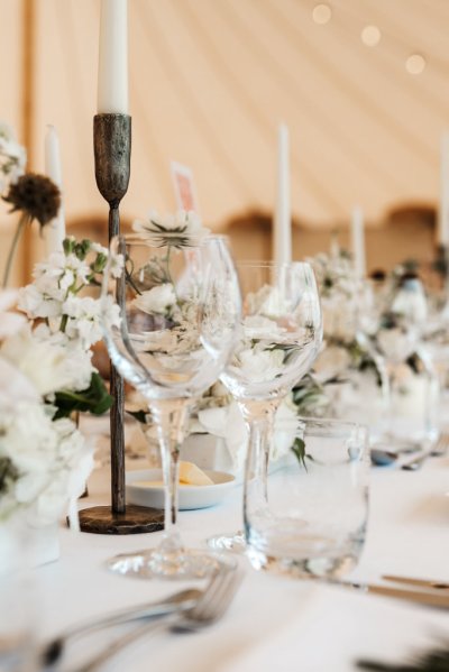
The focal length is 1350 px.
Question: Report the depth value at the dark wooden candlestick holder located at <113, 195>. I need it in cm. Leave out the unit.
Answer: 98.9

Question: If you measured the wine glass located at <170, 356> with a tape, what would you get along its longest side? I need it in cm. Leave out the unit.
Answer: 20.8

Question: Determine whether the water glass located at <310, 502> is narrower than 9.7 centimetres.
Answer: Yes

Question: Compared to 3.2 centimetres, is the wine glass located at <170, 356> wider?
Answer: Yes

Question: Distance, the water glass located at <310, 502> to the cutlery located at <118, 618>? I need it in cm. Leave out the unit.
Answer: 14.9

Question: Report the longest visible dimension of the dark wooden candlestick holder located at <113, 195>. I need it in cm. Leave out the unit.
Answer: 30.3

